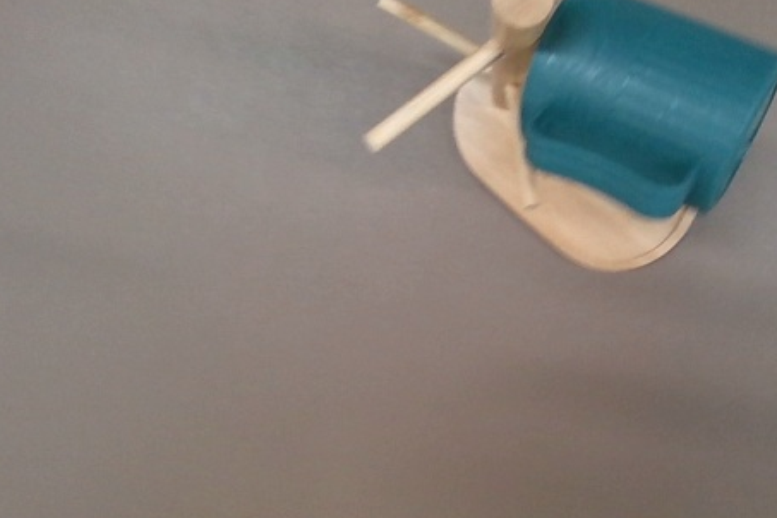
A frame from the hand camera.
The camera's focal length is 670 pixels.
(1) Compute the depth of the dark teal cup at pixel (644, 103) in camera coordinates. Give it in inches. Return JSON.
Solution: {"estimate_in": 10.8}
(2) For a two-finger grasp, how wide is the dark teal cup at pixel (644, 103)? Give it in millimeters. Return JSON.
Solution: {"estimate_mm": 97}
